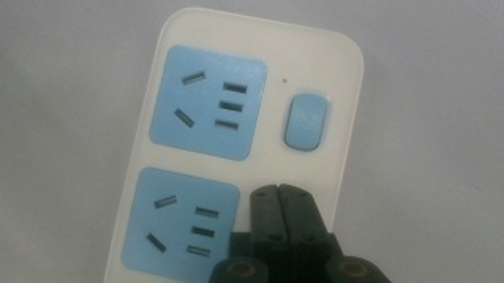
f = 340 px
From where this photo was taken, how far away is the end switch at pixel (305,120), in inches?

Close to 4 in.

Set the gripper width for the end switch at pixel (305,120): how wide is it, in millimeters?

About 11 mm.

